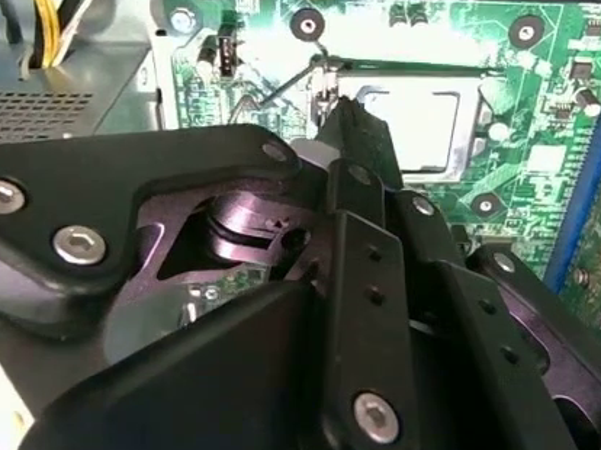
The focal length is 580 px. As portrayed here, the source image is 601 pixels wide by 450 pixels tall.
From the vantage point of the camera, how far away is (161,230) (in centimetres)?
9.9

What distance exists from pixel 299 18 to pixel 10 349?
15.3cm

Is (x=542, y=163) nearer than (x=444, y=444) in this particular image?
No

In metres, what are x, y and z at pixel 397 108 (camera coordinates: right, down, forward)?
(0.035, -0.043, 0.206)

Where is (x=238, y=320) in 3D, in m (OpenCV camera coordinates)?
(-0.008, 0.013, 0.081)

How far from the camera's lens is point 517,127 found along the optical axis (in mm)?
215

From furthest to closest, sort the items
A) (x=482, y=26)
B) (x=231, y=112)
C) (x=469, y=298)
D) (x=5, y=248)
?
(x=231, y=112) > (x=482, y=26) > (x=469, y=298) > (x=5, y=248)

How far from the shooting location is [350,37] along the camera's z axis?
195 mm

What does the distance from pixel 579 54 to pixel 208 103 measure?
0.14 m

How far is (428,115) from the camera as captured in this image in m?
0.21

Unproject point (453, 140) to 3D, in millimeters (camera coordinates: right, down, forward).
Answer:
(58, -32, 215)

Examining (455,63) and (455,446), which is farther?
(455,63)

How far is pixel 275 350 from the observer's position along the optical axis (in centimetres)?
7.9

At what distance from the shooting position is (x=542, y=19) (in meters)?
0.19

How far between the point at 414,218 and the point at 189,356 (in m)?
0.06

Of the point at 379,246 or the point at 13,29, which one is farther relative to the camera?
the point at 13,29

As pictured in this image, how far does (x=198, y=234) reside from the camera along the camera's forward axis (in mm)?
114

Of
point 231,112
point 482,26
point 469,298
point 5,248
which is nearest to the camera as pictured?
point 5,248

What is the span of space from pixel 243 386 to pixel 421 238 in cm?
5.6

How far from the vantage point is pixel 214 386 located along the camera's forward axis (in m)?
0.07

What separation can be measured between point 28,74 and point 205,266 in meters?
0.12

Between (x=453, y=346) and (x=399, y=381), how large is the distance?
0.02 m

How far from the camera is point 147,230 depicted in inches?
3.75
